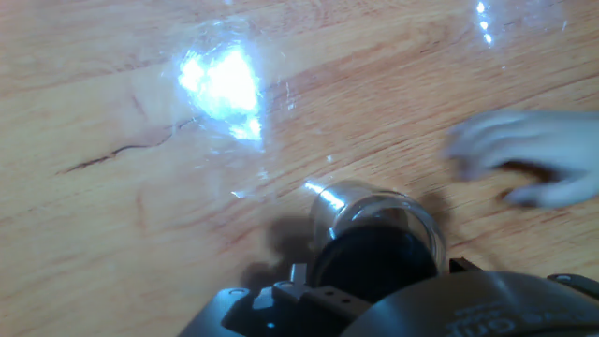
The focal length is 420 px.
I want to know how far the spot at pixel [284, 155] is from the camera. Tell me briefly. The spot at pixel [284, 155] sits about 32.0 centimetres away.
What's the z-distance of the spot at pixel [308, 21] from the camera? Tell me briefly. Roughly 31.7 centimetres.
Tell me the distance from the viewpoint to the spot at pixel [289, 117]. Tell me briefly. It's 31.9 centimetres away.
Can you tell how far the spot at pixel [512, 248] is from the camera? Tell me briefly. The spot at pixel [512, 248] sits about 34.8 centimetres away.
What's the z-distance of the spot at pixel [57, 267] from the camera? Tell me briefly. Its depth is about 30.1 centimetres.
